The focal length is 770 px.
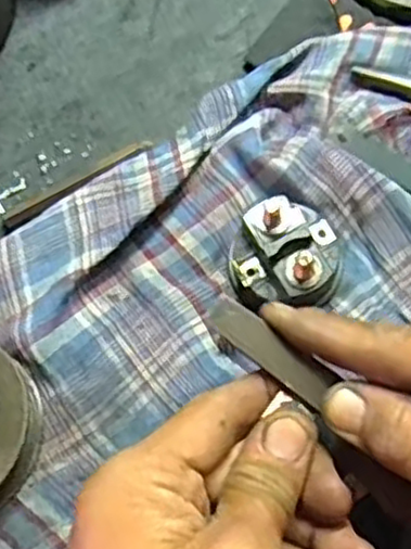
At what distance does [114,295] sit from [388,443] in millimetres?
135

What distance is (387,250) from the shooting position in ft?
1.072

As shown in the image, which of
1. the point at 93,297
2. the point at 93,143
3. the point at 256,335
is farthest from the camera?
the point at 93,143

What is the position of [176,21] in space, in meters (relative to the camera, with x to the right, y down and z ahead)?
(-0.014, -0.126, 0.383)

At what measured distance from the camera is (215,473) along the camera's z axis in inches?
10.50

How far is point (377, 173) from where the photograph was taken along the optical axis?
32.9cm

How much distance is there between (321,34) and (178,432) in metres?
0.214

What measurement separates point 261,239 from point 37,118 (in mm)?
131

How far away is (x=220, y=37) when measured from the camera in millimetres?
379

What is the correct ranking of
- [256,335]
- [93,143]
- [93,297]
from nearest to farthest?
1. [256,335]
2. [93,297]
3. [93,143]

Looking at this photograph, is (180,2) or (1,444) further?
(180,2)

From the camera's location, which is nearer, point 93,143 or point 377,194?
point 377,194

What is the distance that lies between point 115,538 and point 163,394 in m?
0.080

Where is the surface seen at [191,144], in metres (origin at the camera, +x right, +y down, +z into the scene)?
(-0.006, -0.057, 0.341)

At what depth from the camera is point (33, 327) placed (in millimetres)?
317

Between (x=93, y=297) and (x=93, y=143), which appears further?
(x=93, y=143)

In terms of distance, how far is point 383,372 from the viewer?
0.255 m

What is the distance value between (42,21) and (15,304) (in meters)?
0.148

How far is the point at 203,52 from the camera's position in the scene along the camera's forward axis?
37.7 cm

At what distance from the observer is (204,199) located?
337mm

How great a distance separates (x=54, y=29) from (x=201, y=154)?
0.108 meters

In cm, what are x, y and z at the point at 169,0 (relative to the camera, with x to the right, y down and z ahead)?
(-1.7, -13.8, 38.7)

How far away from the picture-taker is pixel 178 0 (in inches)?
15.23
